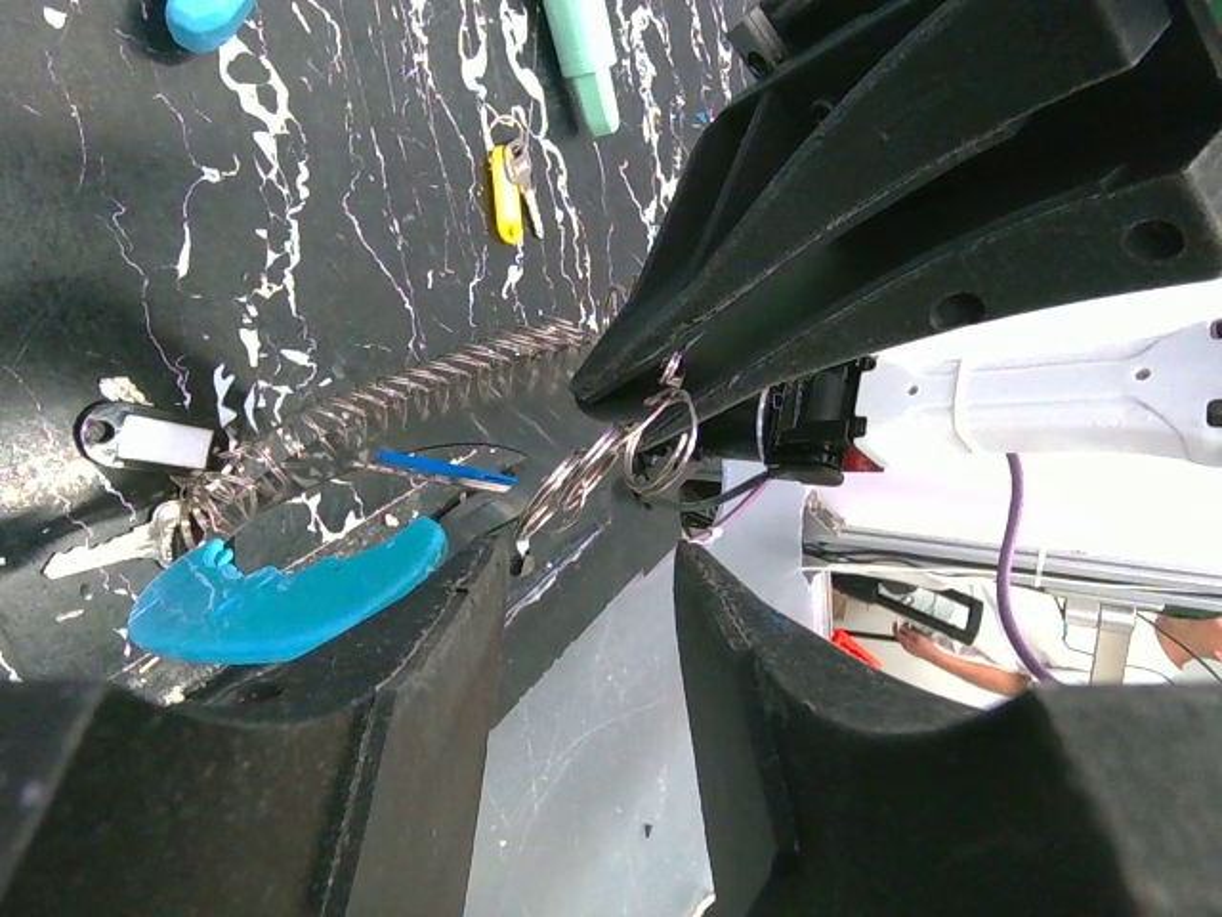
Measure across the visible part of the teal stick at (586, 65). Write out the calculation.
Actual span ≈ 3.2 cm
Edges: (559, 71), (615, 60)
Apparent span = sqrt((615 - 559)^2 + (71 - 60)^2) = 57 px
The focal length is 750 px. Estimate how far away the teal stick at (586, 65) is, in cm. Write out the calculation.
Depth = focal length * actual span / apparent span = 750 * 3.2 / 57 = 42.1 cm
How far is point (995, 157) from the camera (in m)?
0.14
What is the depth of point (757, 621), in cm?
9.8
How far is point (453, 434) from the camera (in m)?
0.38
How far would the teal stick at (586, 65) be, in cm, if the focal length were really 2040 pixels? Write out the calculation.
Depth = focal length * actual span / apparent span = 2040 * 3.2 / 57 = 114.5 cm
